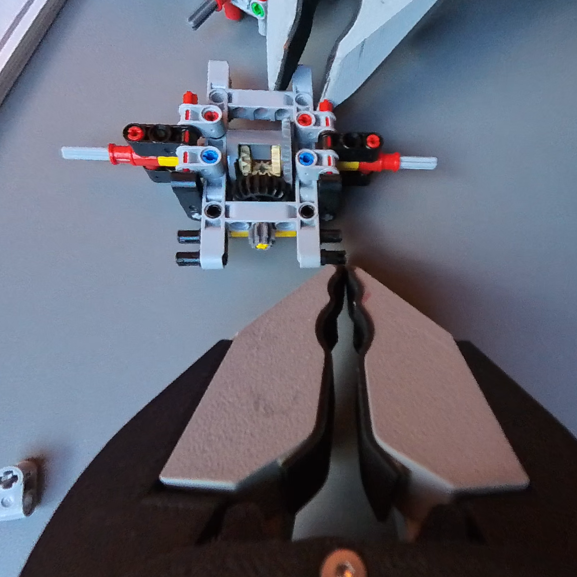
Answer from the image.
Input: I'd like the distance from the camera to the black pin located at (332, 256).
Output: about 0.139 m
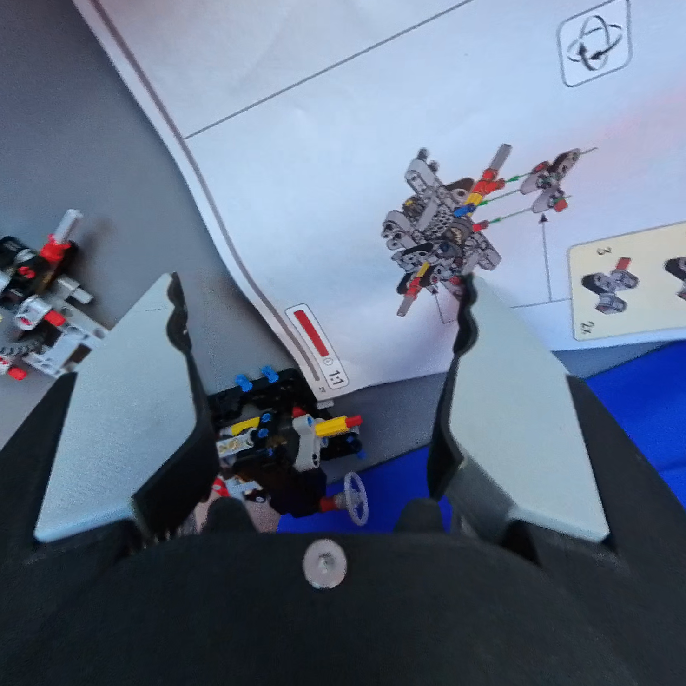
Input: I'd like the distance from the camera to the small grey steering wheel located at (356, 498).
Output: about 0.185 m
